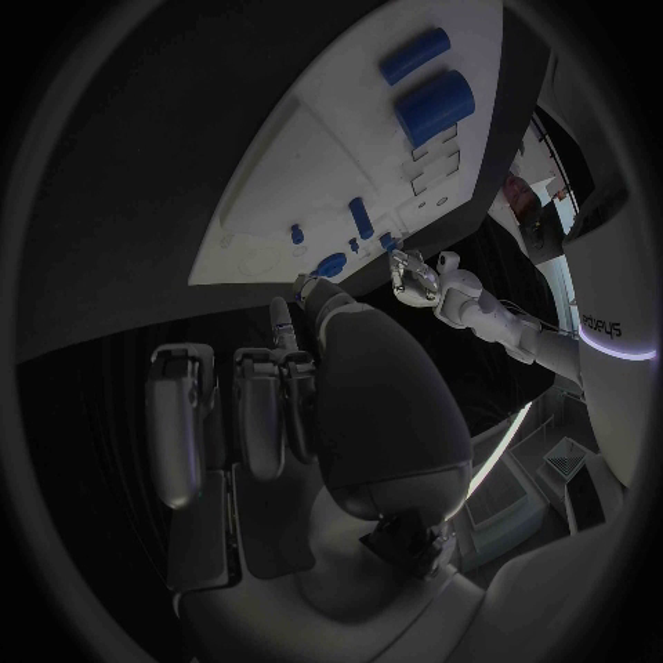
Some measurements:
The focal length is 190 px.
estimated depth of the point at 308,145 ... 0.106m
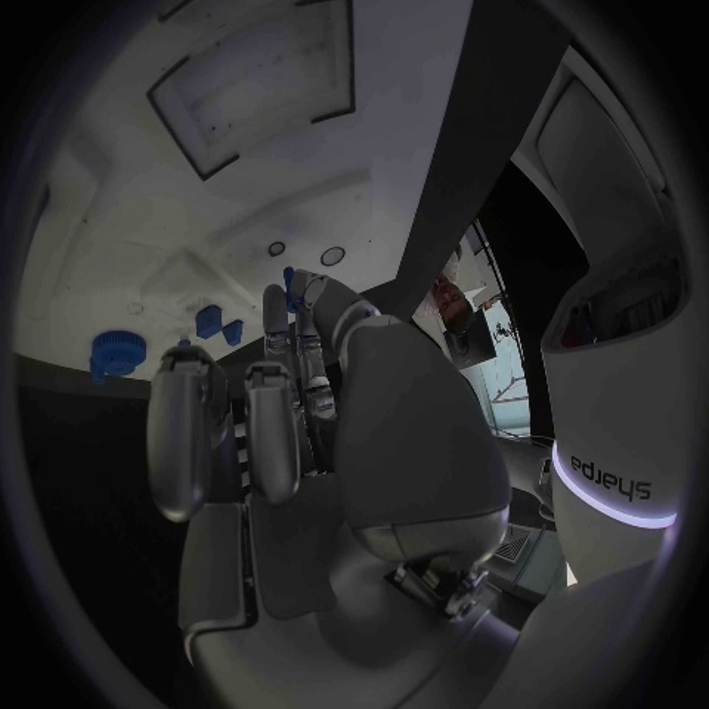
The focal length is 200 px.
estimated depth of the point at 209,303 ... 0.149m
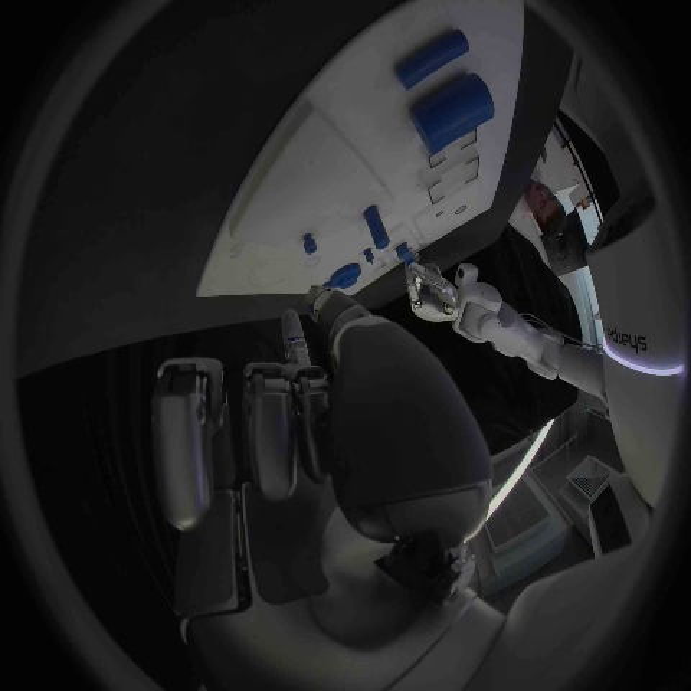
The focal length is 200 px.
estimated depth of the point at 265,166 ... 0.104m
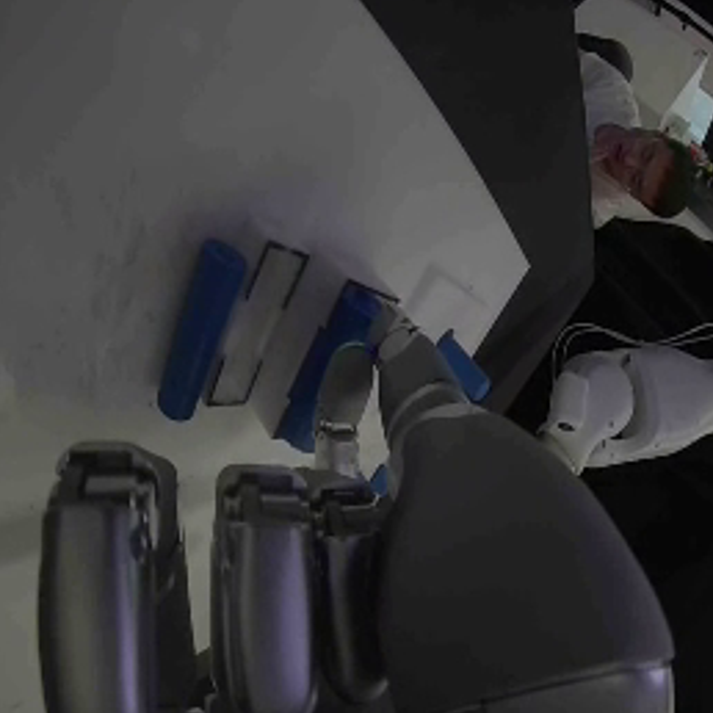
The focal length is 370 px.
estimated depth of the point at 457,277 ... 0.237m
